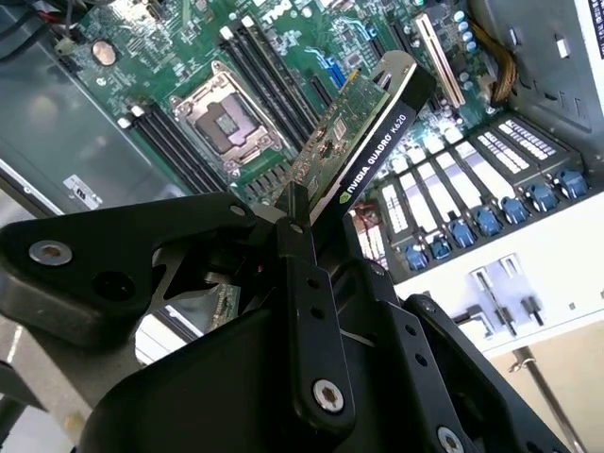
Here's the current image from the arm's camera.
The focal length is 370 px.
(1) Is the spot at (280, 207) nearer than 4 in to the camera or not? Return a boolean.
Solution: False
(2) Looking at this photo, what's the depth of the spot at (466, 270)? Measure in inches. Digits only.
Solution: 10.6
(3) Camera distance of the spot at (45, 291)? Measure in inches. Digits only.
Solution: 2.4
